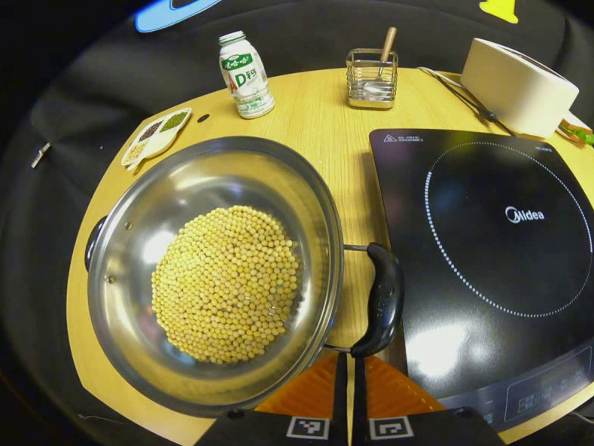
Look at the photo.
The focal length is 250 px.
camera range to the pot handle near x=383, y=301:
10.8 cm.
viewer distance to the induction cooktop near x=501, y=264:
12.6 cm.
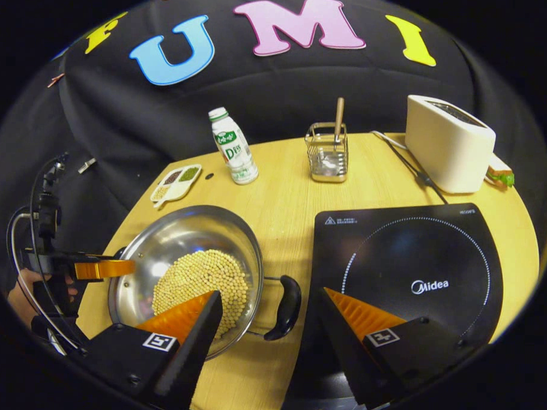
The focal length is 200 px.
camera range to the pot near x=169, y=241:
29.8 cm.
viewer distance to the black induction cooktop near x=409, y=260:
17.2 cm.
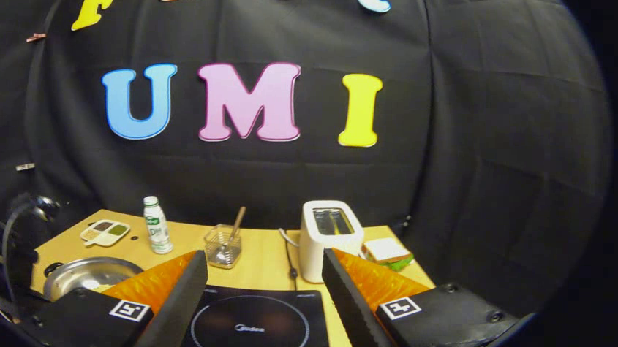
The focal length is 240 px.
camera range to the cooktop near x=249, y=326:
33.2 cm.
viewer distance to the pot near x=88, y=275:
32.4 cm.
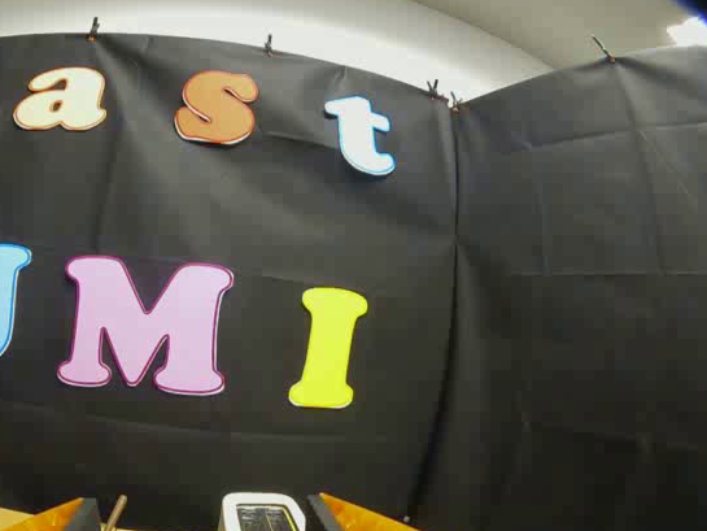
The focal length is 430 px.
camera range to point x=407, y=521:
102.3 cm.
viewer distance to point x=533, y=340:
100.8 cm.
